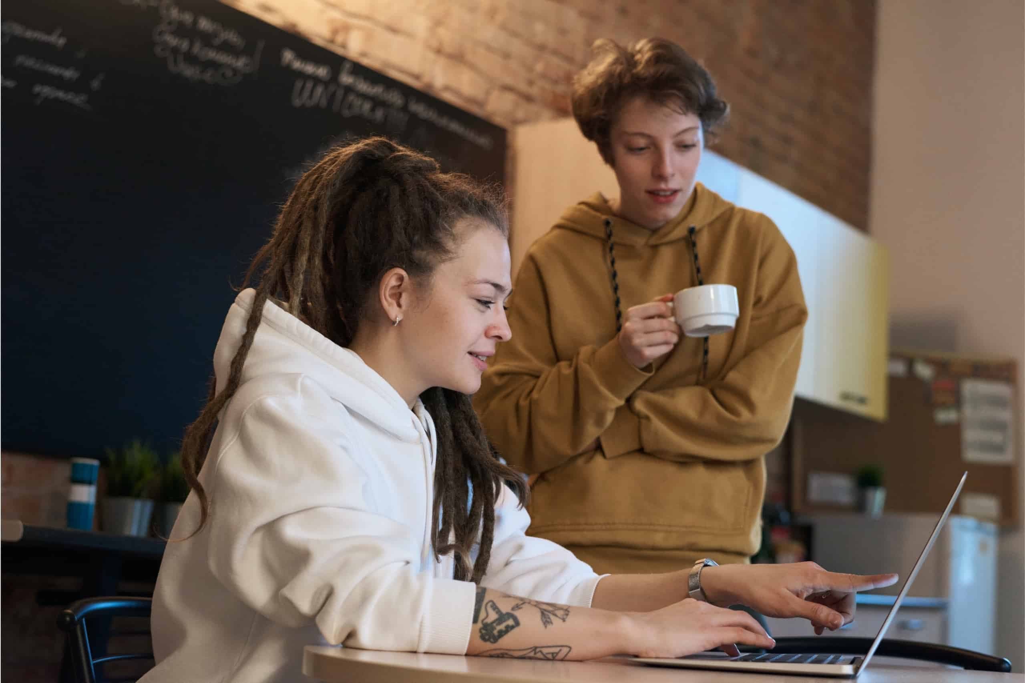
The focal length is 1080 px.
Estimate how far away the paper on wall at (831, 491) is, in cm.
523.0
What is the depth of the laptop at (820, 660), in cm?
97.6
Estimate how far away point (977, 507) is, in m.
5.02
